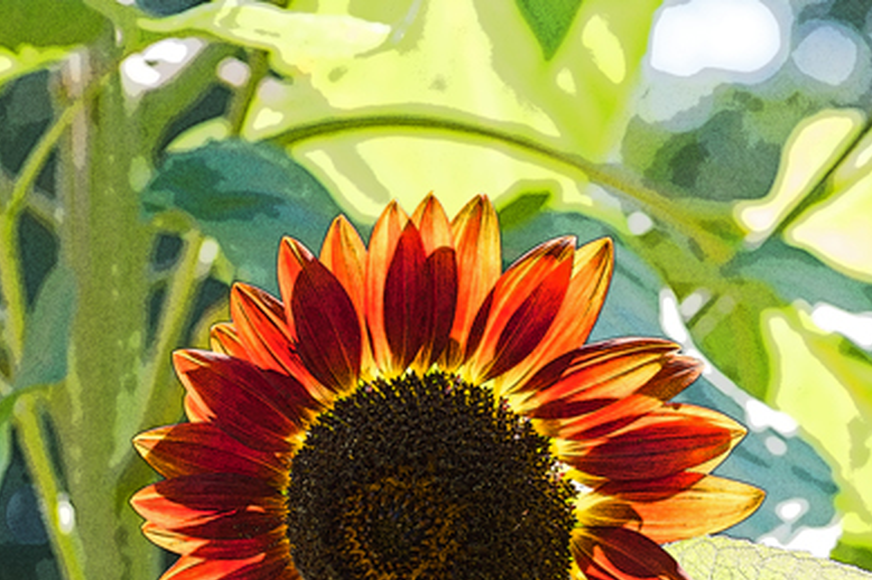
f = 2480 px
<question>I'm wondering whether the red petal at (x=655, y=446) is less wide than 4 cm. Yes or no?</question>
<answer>Yes</answer>
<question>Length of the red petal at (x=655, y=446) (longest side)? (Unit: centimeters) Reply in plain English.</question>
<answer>Tip to tip, the red petal at (x=655, y=446) measures about 3.7 cm.</answer>
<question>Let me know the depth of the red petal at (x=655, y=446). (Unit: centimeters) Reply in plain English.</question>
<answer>The red petal at (x=655, y=446) appears at a camera distance of 51.2 cm.</answer>
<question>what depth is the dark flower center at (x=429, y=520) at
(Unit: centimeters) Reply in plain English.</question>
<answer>From the look of it, the dark flower center at (x=429, y=520) is 53.9 cm from the camera.</answer>
